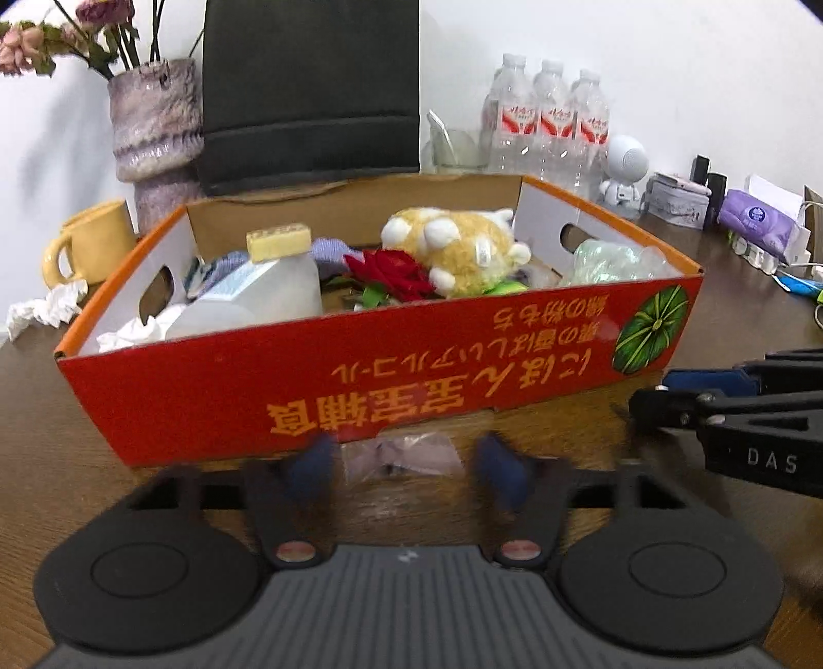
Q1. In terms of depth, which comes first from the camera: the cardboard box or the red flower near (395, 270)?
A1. The cardboard box

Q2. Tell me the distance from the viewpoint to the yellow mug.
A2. Approximately 30.5 centimeters

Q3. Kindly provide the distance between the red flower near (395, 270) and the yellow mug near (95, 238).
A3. Approximately 35.8 centimeters

